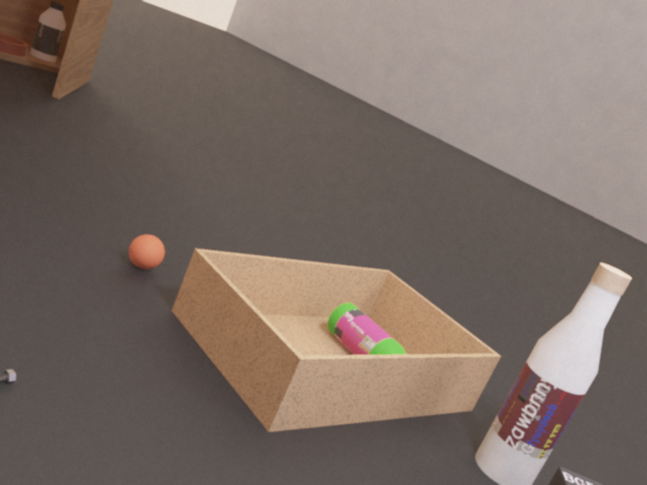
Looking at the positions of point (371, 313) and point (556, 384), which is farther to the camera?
point (371, 313)

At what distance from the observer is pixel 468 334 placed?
2.653 ft

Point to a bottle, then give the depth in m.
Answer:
[551,385], 0.641 m

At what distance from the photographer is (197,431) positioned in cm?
56.0

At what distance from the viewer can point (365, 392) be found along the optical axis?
65.6 centimetres

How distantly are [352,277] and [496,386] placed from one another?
9.38 inches

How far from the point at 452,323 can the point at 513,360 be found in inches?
9.36

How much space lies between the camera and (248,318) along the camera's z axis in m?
0.636

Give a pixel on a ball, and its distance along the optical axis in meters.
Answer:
(146, 251), 0.782 meters

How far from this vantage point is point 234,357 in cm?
64.6

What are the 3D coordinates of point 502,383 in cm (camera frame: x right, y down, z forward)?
(23.7, 18.7, 91.6)

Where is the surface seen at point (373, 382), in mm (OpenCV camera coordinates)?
(47, 133, 657)

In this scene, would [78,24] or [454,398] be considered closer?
[454,398]

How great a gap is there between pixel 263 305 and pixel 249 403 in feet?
0.640

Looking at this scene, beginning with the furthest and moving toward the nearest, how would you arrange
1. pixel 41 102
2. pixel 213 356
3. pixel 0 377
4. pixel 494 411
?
pixel 41 102 > pixel 494 411 > pixel 213 356 > pixel 0 377

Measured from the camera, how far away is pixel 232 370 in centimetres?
64.6

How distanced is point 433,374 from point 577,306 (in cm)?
16.0

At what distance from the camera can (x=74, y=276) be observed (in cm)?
72.0

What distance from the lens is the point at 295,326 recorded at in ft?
2.679
